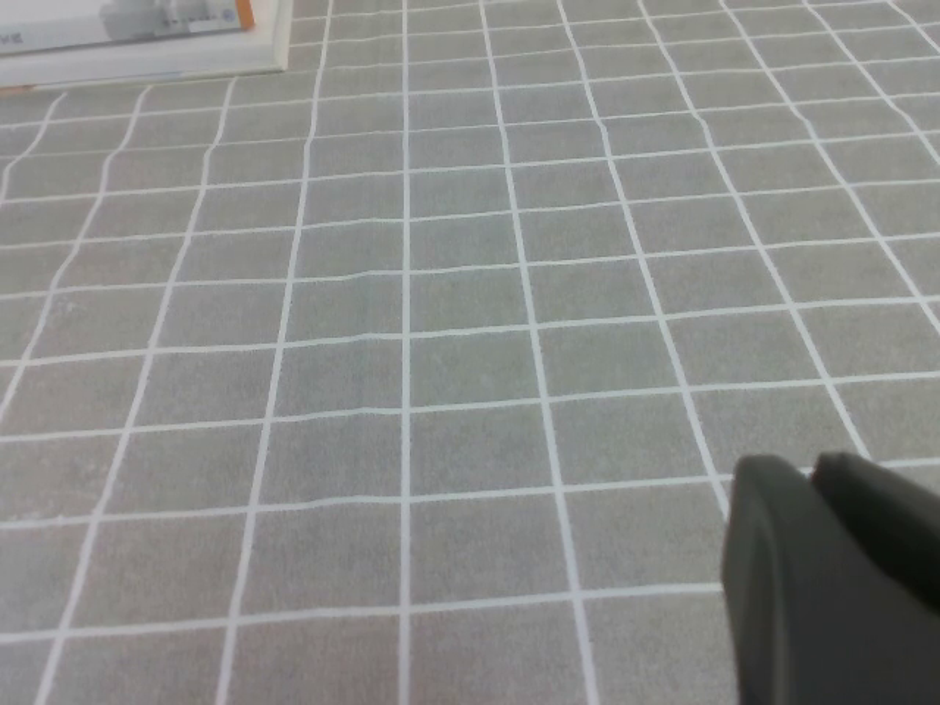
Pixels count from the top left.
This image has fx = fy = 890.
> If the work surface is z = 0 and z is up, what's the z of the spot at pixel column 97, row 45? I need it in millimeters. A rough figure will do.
It's 18 mm up.
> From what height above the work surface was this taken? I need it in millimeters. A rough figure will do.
It's 219 mm up.
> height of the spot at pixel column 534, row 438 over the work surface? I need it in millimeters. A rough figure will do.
Its height is 0 mm.
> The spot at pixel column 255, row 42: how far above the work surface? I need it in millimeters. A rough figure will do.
It's 16 mm up.
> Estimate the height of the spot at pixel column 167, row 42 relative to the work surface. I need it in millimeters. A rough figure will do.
It's 17 mm up.
